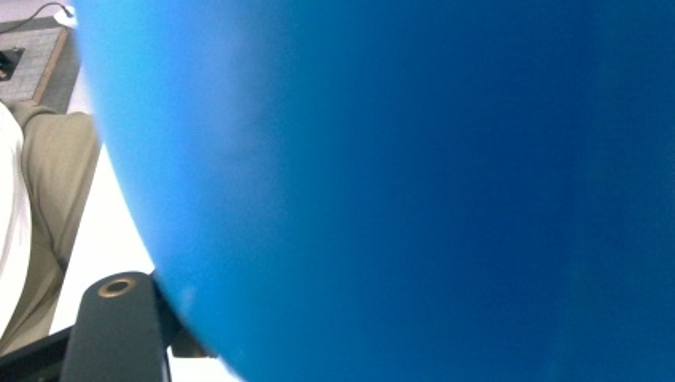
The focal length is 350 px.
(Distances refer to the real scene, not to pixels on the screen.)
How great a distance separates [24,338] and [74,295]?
16.5cm

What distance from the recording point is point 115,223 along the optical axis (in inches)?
7.48

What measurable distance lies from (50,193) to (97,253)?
217 millimetres

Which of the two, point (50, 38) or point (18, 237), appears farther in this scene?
point (50, 38)

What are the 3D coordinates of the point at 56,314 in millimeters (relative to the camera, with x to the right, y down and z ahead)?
(-135, 60, 165)

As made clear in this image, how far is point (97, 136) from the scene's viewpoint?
0.357m

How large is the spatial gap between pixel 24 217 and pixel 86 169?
0.065 metres

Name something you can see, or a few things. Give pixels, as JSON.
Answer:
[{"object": "blue bottle", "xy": [414, 191]}]

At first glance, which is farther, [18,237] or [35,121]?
[35,121]

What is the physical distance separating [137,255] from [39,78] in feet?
4.868

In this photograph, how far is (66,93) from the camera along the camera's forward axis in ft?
4.066

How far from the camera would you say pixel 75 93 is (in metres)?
1.238

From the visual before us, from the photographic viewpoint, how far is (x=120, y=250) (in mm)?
182

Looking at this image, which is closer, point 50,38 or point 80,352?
point 80,352

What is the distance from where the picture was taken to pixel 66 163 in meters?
0.340

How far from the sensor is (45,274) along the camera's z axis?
0.319 meters

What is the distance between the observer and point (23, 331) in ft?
0.902

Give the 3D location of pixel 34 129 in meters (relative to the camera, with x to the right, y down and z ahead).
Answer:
(-0.309, -0.062, 0.350)
